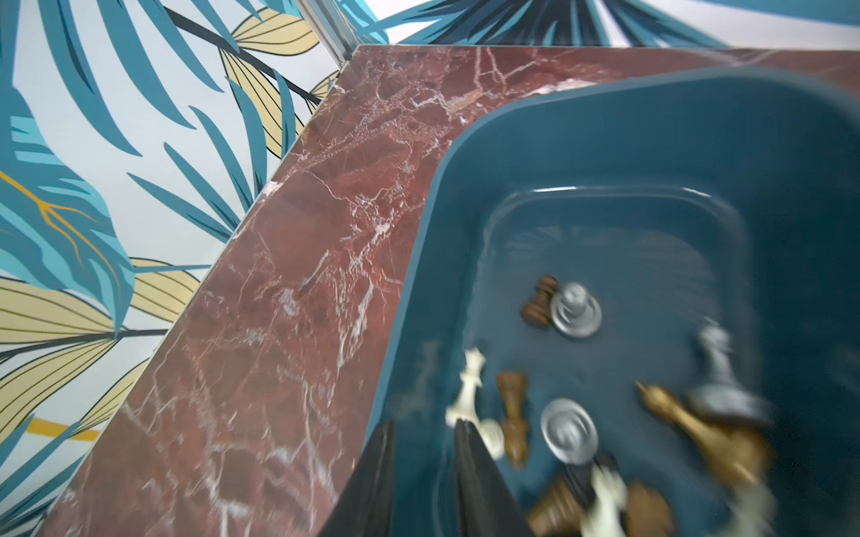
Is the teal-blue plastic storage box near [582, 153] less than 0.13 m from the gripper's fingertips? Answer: No
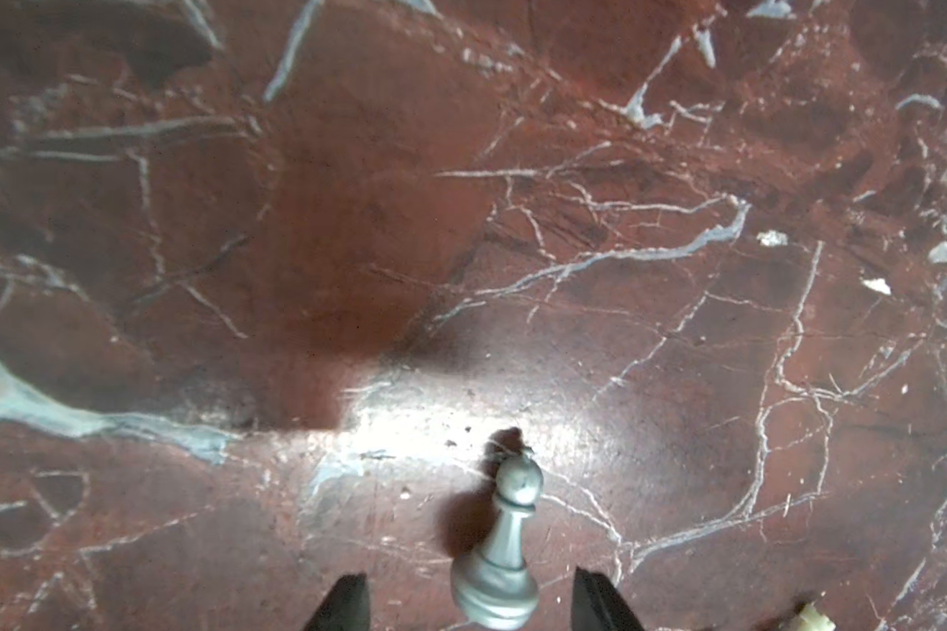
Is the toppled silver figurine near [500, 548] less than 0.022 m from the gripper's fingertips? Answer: No
